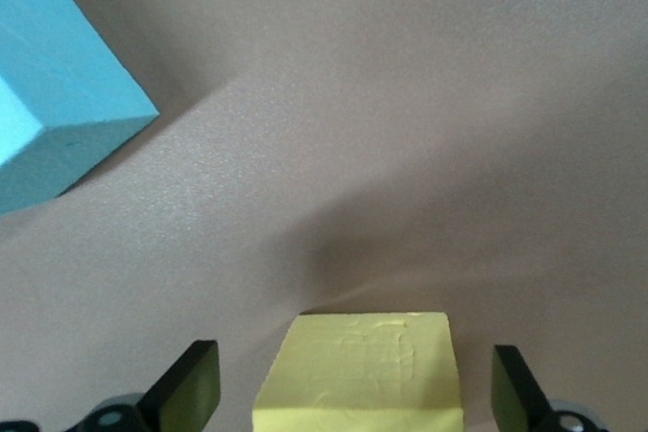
To help someone find the light blue block at (71, 105), should I tell them to look right of the yellow block at (359, 399) in the image?
Answer: no
With zero at the image's left edge, would a horizontal ruler reading at the light blue block at (71, 105) exceed one at the yellow block at (359, 399)?
Answer: no
